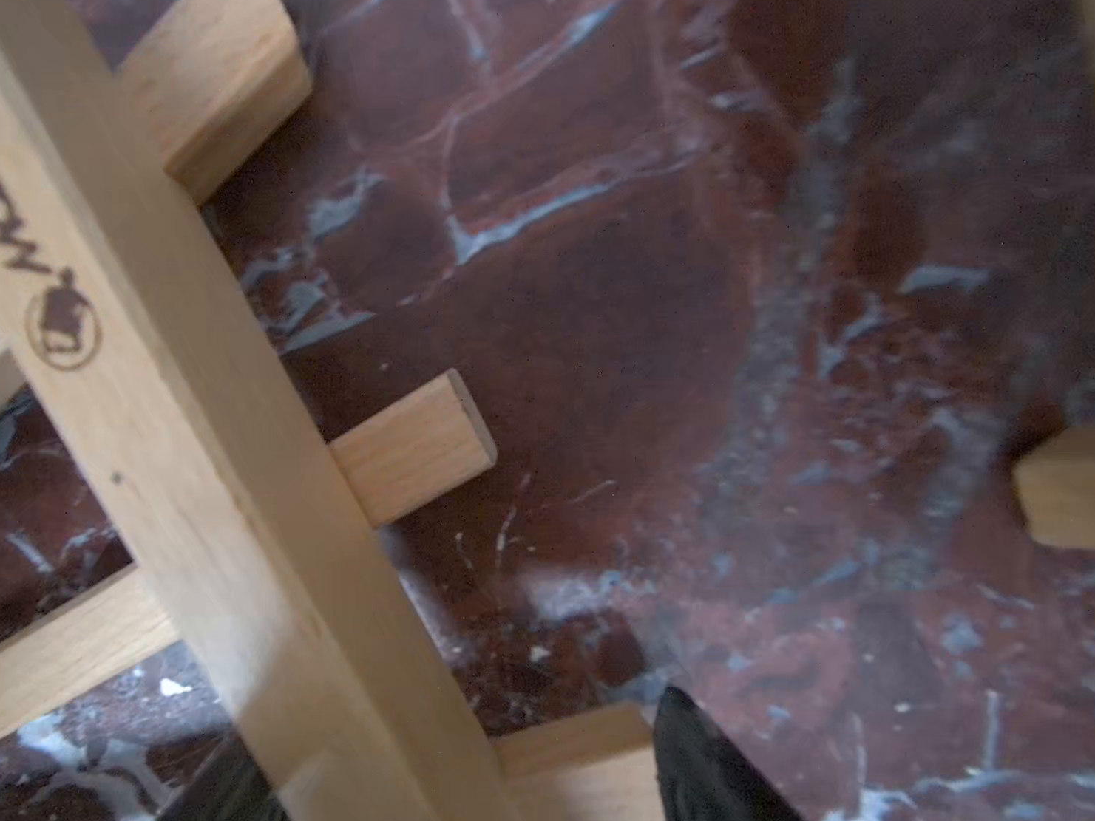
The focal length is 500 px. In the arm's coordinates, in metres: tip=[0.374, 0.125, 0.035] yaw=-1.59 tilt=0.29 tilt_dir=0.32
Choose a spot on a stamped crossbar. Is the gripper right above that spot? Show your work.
Stamped crossbar: pixel (125, 360)
Going straight down, the gripper lands at: (488, 623)
Gap right in the picture ≈ -0.045 m
Gap up in the picture ≈ 0.062 m
Picture right, in the arm's axes = (cos(yaw), sin(yaw)) = (cos(-1.59), sin(-1.59)) = (-0.019, -1.000)
Picture up, in the arm's axes = (-sin(yaw), cos(yaw)) = (1.000, -0.019)
Move = gap right * picture right + gap up * picture up = -0.045 * (-0.019, -1.000) + 0.062 * (1.000, -0.019) = (0.063, 0.044) m
Target = tip + move = (0.374, 0.125) + (0.063, 0.044) = (0.437, 0.169) m
Distance to move = sqrt(0.063^2 + 0.044^2) = 0.077 m
Lined up (within 0.02 m)? 0.077 >= 0.02, so no
